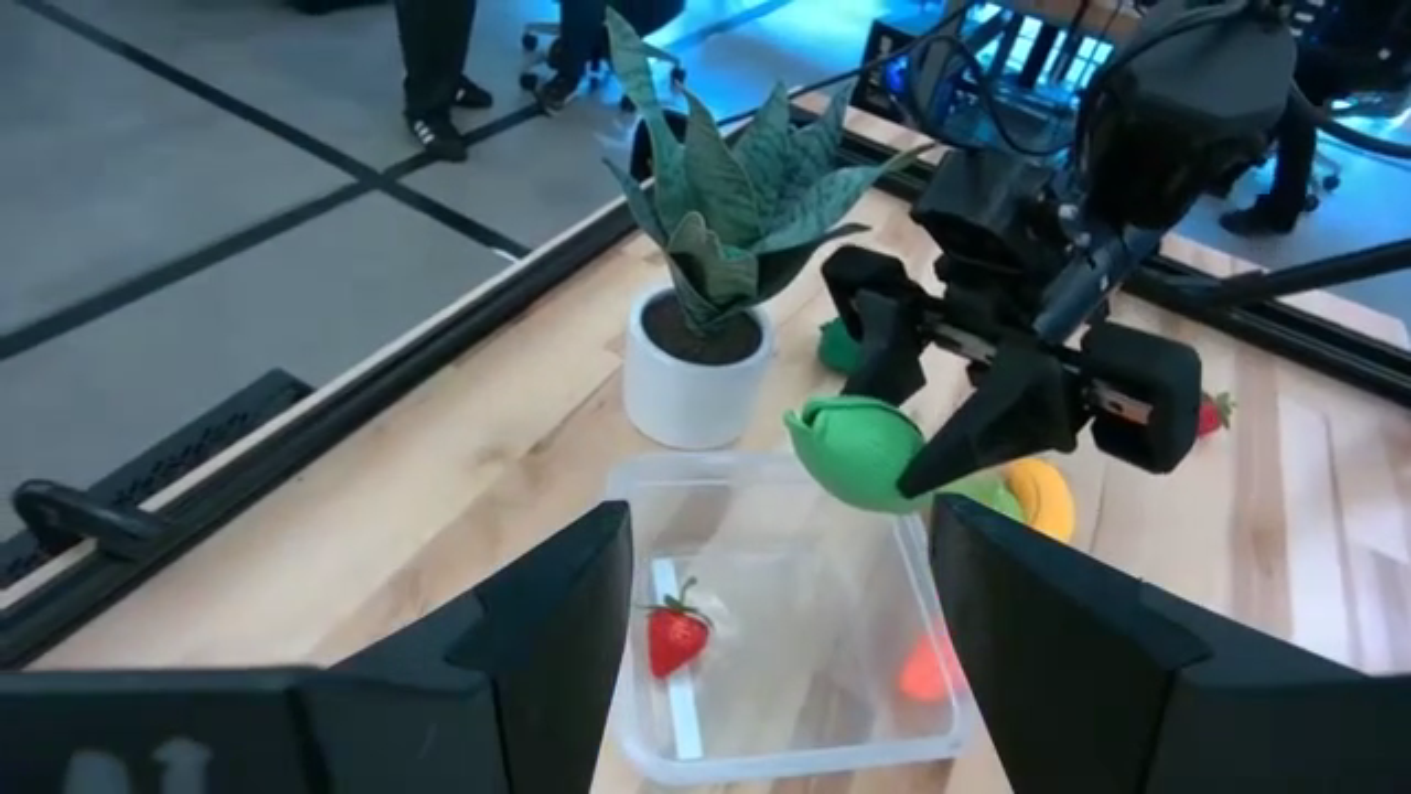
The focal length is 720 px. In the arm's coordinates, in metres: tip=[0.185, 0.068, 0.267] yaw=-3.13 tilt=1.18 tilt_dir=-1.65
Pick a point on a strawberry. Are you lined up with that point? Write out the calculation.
Strawberry: at (677, 636)
Where the gripper would land, going straight down: below the picture
Offset right in the picture ≈ 0.020 m
Offset up in the picture ≈ 0.124 m
Picture right, in the arm's axes = (cos(yaw), sin(yaw)) = (cos(-3.13), sin(-3.13)) = (-1.000, -0.012)
Picture up, in the arm's axes = (-sin(yaw), cos(yaw)) = (0.012, -1.000)
Move = offset right * picture right + offset up * picture up = 0.020 * (-1.000, -0.012) + 0.124 * (0.012, -1.000) = (-0.019, -0.124) m
New position = tip + move = (0.185, 0.068) + (-0.019, -0.124) = (0.166, -0.056) m
Distance to move = sqrt((-0.019)^2 + (-0.124)^2) = 0.125 m
Lined up (within 0.02 m)? 0.125 >= 0.02, so no
